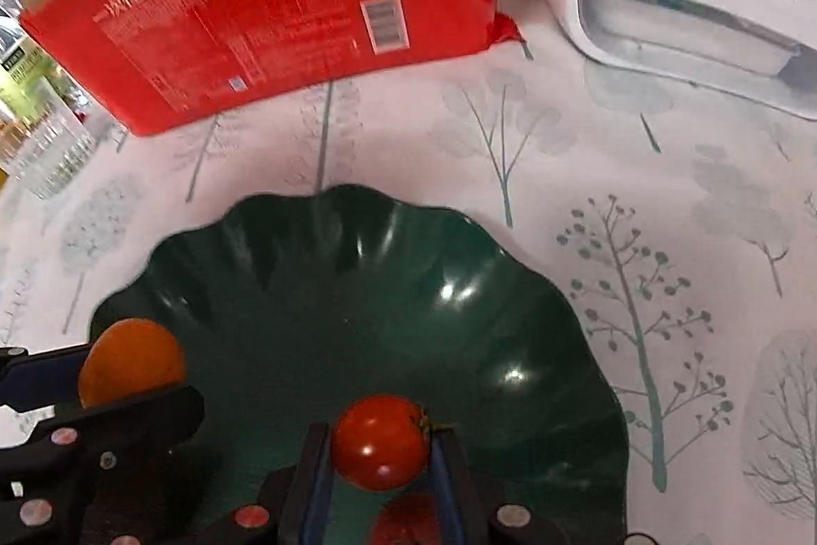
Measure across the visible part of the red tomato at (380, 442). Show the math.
Physical size ≈ 2.7 cm
Opposite edges: (380, 394), (380, 491)
Apparent size = 491 - 394 = 97 px
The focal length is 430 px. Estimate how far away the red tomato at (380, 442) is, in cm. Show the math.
Distance = focal length * physical size / apparent size = 430 * 2.7 / 97 = 12.0 cm
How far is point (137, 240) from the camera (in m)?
0.227
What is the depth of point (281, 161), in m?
0.224
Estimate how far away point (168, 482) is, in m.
0.153
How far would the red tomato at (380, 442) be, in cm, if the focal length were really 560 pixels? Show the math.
Distance = focal length * physical size / apparent size = 560 * 2.7 / 97 = 15.6 cm
